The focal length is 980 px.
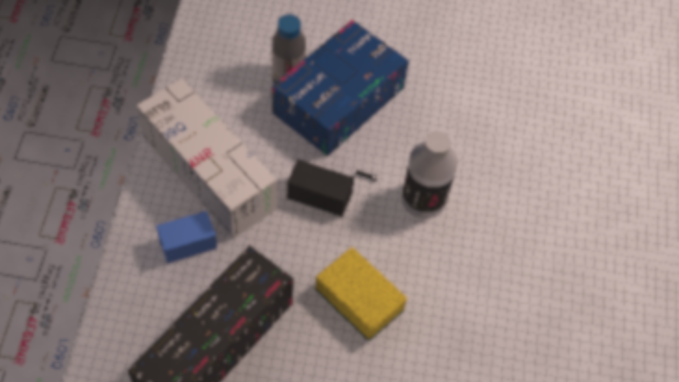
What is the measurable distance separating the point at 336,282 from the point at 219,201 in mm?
171

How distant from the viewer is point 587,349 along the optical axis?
1162mm

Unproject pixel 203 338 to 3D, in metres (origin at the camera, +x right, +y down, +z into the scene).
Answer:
(-0.151, 0.162, 1.065)

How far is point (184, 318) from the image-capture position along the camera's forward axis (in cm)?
107.7

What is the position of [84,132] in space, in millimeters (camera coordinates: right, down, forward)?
(-603, -137, 2318)

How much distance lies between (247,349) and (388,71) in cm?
41.3

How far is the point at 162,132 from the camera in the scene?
1209mm

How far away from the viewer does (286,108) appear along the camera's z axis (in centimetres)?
128.1

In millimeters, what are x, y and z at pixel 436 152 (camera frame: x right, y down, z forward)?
(112, -44, 1148)

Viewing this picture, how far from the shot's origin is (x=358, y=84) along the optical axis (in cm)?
127.8

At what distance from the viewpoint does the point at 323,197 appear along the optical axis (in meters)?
1.217

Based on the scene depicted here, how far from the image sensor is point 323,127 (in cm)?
124.2

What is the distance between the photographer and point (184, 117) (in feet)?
4.011

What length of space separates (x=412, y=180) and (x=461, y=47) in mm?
290

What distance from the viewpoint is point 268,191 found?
1.189m
